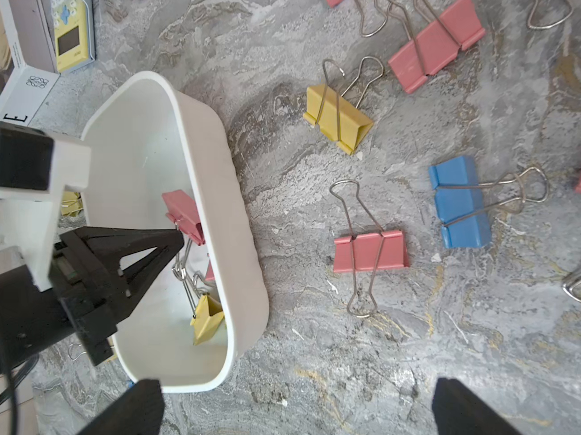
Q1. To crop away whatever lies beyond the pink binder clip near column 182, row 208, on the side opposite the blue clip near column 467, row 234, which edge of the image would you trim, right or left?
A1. left

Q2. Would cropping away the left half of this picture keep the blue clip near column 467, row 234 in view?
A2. yes

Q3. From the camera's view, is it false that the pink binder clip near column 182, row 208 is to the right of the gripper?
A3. yes

